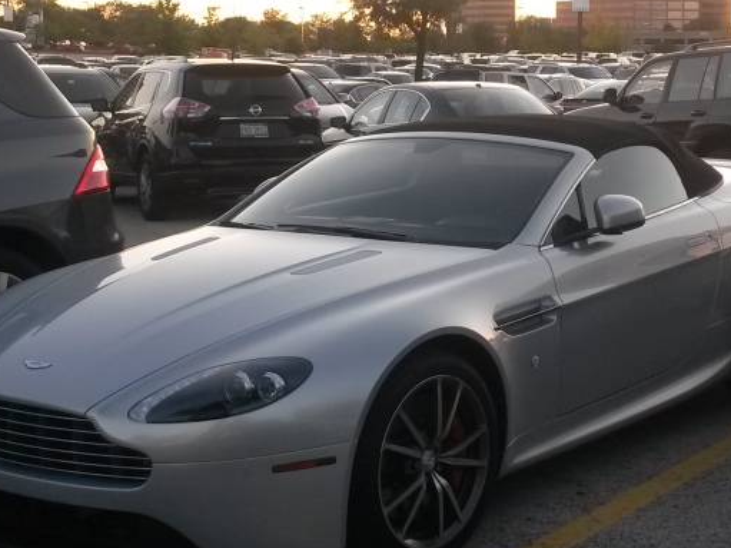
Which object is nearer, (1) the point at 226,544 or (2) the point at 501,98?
(1) the point at 226,544

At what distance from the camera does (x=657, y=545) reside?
485 centimetres

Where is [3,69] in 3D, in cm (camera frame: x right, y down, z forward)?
(-175, -100, 721)

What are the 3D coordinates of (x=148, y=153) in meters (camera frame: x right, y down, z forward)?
(-2.30, -1.28, 15.66)

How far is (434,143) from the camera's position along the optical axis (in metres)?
6.22

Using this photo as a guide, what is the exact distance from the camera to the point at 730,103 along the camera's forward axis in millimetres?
13775

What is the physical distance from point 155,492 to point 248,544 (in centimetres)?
31

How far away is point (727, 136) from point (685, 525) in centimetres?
932

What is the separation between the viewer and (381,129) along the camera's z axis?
6786 mm

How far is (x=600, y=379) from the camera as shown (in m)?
5.43

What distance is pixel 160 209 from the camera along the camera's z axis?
50.9ft

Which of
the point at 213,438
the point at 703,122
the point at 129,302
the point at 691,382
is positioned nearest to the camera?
the point at 213,438

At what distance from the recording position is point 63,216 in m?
7.15

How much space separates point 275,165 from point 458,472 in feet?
35.3

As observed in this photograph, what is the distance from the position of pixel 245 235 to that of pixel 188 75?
977 cm

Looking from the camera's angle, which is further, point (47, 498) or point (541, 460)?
point (541, 460)

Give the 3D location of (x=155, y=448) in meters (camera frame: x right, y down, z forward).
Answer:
(-0.59, 0.50, 4.24)

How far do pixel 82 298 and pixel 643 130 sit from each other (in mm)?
2595

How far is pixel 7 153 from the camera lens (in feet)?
22.9

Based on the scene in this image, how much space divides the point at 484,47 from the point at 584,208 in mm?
74286

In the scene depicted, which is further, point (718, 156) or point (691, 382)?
point (718, 156)

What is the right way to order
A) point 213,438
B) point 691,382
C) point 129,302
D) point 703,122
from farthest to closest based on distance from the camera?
point 703,122, point 691,382, point 129,302, point 213,438

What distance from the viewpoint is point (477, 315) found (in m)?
4.85
